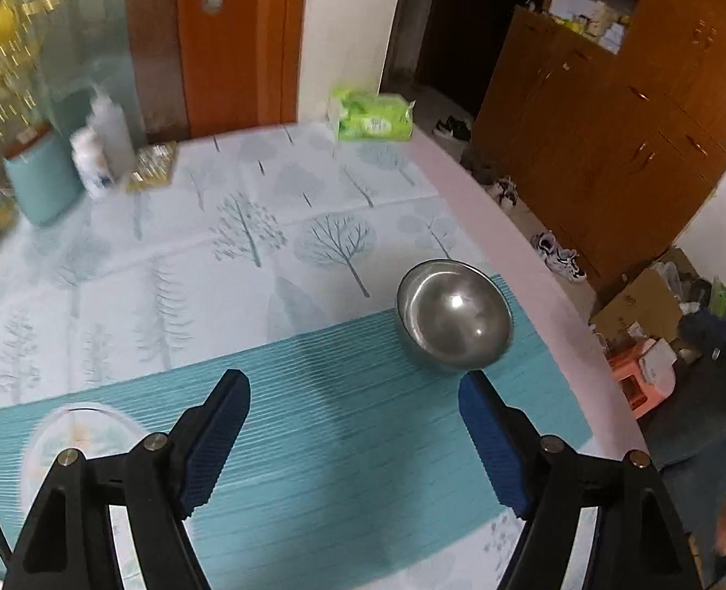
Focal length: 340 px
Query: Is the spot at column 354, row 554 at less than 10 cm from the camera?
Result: no
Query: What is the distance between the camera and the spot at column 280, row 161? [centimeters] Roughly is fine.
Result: 45
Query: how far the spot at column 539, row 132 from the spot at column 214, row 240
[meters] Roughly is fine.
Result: 1.79
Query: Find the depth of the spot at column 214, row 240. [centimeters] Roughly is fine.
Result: 35
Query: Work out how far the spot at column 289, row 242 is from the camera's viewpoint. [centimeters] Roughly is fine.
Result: 37
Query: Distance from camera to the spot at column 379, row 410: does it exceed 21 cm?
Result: yes
